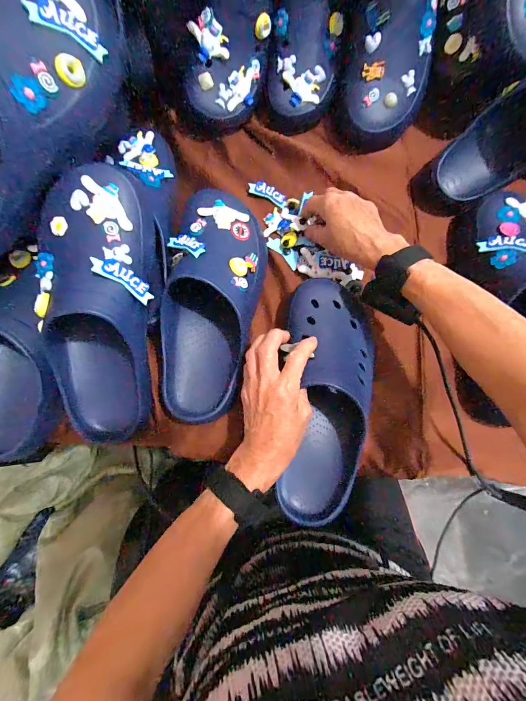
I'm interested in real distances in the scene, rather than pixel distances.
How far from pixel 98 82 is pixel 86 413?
0.352m

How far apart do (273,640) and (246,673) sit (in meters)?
0.026

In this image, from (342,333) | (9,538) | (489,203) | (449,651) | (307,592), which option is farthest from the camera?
(9,538)

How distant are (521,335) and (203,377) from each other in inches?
12.67

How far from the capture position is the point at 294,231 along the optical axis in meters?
0.441

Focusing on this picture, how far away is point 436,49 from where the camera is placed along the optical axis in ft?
1.423

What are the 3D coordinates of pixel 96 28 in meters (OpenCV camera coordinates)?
(-0.158, -0.306, 0.297)

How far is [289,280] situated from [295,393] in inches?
7.57

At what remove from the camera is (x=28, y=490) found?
2.540 feet

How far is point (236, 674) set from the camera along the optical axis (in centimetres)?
19.3

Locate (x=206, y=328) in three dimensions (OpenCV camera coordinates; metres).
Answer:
(-0.075, -0.029, 0.414)

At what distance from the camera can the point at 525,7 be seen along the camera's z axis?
1.162 ft

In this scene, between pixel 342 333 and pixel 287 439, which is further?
pixel 342 333

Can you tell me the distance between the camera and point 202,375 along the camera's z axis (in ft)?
1.322

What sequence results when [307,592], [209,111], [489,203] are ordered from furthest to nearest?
[209,111], [489,203], [307,592]

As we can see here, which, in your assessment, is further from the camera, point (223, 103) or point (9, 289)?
point (223, 103)

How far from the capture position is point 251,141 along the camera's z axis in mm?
499

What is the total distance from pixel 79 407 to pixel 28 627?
659 millimetres

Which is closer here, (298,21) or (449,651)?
(449,651)

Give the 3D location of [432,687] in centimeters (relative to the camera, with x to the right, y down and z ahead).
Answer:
(9.2, 18.3, 17.0)

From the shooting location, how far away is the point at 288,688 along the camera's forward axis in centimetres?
17.8

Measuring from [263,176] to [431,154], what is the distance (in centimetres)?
24.9

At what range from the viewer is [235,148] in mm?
494
